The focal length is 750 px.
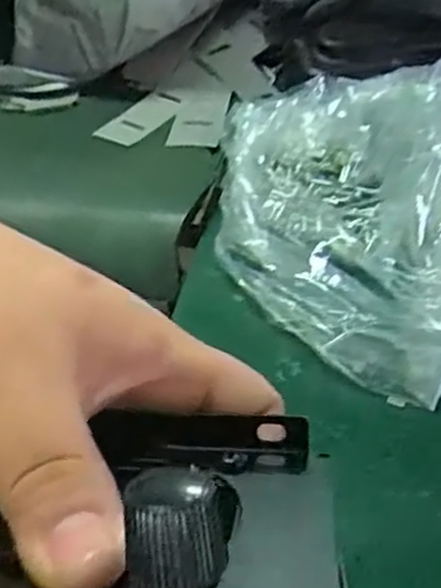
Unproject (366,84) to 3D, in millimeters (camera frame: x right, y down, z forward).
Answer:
(64, -92, 358)

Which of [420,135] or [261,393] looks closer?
[261,393]

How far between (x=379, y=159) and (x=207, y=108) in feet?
0.31

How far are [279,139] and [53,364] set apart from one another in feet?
0.75

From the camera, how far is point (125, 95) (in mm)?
415

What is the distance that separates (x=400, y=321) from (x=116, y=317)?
0.13 meters

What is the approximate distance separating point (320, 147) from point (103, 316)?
209mm

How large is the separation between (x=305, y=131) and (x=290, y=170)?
21mm

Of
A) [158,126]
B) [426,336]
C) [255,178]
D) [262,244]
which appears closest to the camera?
[426,336]

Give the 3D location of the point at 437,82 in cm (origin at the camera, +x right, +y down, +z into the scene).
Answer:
(8.9, -8.6, 33.5)

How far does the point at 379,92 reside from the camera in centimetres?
35.3

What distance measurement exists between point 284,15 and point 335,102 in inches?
3.75

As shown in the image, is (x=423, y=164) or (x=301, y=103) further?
(x=301, y=103)

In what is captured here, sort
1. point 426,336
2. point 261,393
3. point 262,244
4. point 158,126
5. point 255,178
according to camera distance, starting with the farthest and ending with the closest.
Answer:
1. point 158,126
2. point 255,178
3. point 262,244
4. point 426,336
5. point 261,393

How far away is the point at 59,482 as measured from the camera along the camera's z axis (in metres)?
0.14

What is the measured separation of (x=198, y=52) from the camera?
42.8 cm

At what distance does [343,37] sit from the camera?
16.00 inches

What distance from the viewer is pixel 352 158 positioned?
36.2cm

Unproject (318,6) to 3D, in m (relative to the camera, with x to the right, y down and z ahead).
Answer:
(0.049, -0.146, 0.417)

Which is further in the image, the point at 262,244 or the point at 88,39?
the point at 88,39

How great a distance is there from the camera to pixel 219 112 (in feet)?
1.28

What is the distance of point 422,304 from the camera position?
0.900 feet

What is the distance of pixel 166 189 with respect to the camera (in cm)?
37.5
